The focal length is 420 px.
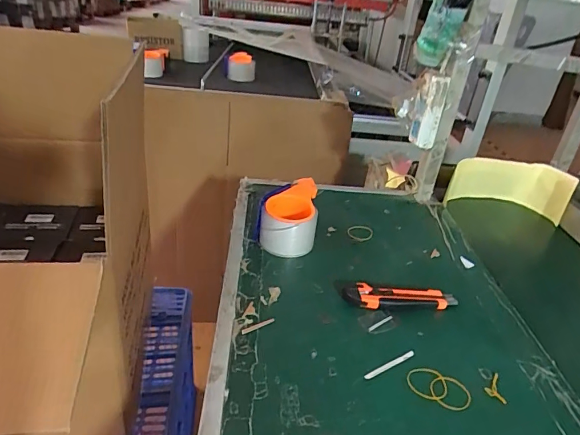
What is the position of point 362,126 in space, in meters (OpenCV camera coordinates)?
(0.292, -0.366, 1.676)

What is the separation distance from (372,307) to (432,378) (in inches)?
4.69

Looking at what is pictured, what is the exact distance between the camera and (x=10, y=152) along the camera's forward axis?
2.847 feet

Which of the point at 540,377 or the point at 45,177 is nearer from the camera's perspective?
the point at 540,377

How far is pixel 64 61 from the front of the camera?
734 mm

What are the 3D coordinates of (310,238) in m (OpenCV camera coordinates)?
(0.032, 0.033, 0.662)

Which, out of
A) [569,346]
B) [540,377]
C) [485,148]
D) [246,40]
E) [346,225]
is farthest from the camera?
[246,40]

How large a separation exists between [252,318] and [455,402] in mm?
255

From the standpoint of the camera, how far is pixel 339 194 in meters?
0.903

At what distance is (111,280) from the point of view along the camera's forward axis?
562 millimetres

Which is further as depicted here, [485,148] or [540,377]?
[485,148]

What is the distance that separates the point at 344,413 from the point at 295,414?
51mm

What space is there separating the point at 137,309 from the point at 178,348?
0.255m

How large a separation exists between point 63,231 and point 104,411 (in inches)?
13.99

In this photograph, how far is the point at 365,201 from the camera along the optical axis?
86.6 cm

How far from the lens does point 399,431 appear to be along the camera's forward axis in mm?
422

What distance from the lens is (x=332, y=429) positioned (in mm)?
414

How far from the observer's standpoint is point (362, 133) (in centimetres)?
171.3

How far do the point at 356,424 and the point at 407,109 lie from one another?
656 millimetres

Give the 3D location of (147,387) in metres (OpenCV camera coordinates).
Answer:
(-0.286, 0.341, 0.837)

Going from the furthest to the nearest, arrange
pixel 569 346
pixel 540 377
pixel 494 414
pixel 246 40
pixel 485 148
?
pixel 246 40
pixel 485 148
pixel 569 346
pixel 540 377
pixel 494 414

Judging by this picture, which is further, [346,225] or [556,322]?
[556,322]

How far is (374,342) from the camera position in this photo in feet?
1.714
